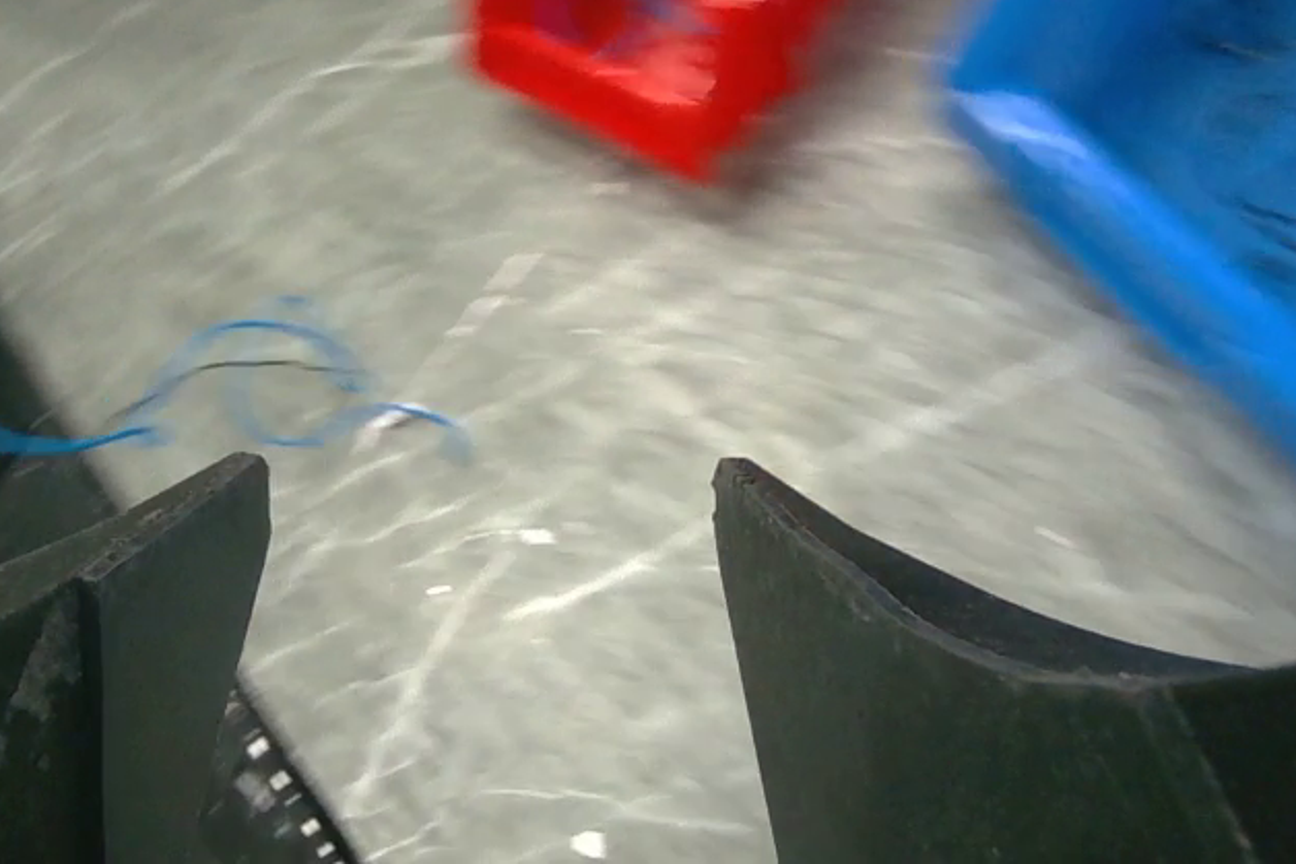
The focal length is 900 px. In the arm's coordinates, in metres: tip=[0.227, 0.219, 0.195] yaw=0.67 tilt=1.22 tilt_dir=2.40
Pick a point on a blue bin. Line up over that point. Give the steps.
Blue bin: pixel (1164, 75)
Going straight down, the gripper lands at: (719, 570)
Error right in the image ≈ 0.159 m
Error up in the image ≈ 0.152 m
Image right, in the arm's axes = (cos(yaw), sin(yaw)) = (cos(0.67), sin(0.67)) = (0.784, 0.621)
Image up, in the arm's axes = (-sin(yaw), cos(yaw)) = (-0.621, 0.784)
Move = error right × image right + error up × image up = 0.159 × (0.784, 0.621) + 0.152 × (-0.621, 0.784) = (0.030, 0.218) m
New position = tip + move = (0.227, 0.219) + (0.030, 0.218) = (0.257, 0.437) m
Distance to move = √(0.030² + 0.218²) = 0.220 m
Lined up before moving (within 0.02 m)? 0.220 ≥ 0.02, so no
